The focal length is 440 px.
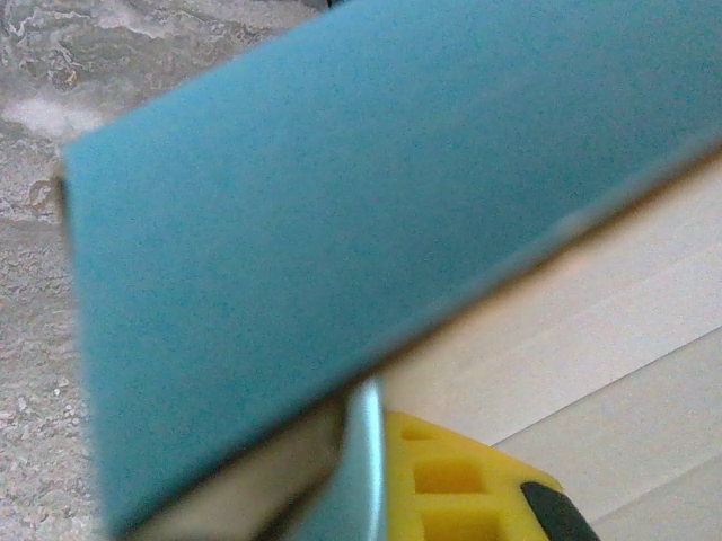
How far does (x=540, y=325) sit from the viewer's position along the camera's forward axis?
0.140 m

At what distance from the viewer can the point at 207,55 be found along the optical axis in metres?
0.145

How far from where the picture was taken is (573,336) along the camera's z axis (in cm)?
14.1

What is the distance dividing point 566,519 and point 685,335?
0.117m

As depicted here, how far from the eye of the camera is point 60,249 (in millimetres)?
139

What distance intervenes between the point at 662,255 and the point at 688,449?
0.202 ft

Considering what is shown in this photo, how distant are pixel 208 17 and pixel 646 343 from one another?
0.180 meters

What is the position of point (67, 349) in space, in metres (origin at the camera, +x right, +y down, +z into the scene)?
(-0.093, 0.024, 0.136)

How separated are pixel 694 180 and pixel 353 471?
0.146 m

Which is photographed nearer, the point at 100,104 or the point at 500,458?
the point at 500,458

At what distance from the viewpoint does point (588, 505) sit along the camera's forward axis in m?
0.135

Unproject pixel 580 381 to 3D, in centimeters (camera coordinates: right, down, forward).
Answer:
(6.8, 3.5, 14.0)

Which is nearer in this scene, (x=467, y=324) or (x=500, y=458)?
(x=500, y=458)

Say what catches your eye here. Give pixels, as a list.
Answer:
- cyan-blue panel [339,214]

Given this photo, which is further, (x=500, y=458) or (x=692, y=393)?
(x=692, y=393)

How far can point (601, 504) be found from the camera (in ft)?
0.445

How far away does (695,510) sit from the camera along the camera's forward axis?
0.443 feet

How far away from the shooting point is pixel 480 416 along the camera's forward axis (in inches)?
5.39
